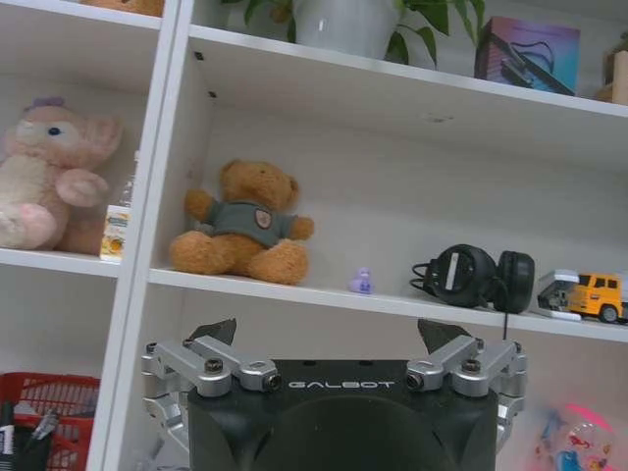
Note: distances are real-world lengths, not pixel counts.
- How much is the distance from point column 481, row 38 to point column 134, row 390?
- 78.6 centimeters
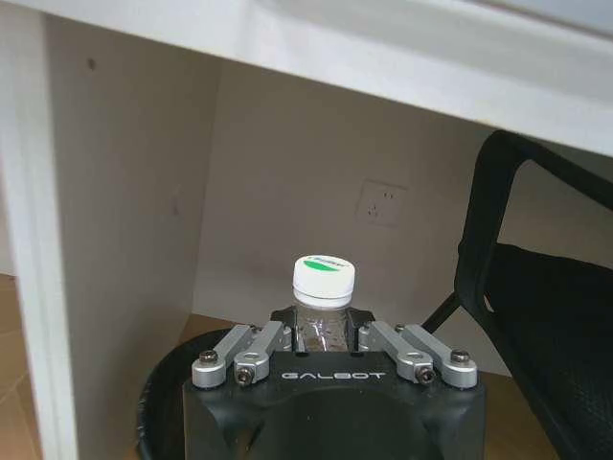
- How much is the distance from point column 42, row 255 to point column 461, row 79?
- 27.3 centimeters
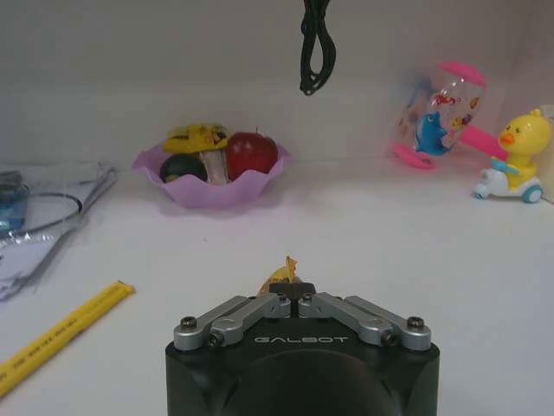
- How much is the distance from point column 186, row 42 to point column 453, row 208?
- 45.5 centimeters
